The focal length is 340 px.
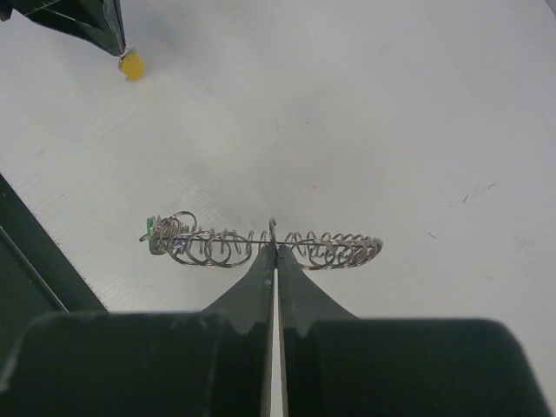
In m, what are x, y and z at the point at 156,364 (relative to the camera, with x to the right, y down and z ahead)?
(-0.011, 0.014, 0.031)

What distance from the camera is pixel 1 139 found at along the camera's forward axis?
0.35m

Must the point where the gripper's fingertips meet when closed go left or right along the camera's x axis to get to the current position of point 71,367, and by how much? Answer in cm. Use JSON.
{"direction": "left", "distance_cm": 1.8}

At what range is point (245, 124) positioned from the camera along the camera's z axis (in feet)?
1.28

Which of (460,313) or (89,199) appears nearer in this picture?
(89,199)

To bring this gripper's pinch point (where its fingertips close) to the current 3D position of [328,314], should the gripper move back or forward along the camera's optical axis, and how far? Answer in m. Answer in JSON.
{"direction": "back", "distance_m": 0.071}

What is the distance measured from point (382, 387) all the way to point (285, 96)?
40.3 centimetres

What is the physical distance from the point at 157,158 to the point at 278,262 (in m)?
0.29

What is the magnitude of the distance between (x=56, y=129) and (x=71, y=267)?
0.482ft

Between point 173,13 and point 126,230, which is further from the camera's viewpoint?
point 173,13

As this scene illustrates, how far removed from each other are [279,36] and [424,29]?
0.20m

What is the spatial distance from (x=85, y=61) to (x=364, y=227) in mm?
365

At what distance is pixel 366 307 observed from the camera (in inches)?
15.70

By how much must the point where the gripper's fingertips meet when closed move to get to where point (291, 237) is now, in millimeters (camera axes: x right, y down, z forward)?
(16, 10, 240)

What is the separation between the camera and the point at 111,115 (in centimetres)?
36.6

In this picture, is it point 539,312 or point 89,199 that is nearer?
point 89,199

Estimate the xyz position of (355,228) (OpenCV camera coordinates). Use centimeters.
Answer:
(9.1, 1.9, 40.4)

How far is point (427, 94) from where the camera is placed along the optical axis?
0.43 meters

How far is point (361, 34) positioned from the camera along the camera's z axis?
1.396 ft

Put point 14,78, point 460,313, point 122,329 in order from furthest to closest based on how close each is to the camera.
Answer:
point 460,313 > point 14,78 > point 122,329

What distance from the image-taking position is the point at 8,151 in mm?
346

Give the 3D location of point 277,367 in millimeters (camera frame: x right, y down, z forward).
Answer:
(0, 43, 93)

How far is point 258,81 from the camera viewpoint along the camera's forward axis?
0.40 m

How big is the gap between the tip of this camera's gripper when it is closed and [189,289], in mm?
246

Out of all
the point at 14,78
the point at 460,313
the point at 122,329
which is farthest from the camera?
the point at 460,313

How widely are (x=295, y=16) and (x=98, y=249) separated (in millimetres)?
355

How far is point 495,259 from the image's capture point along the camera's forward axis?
434 mm
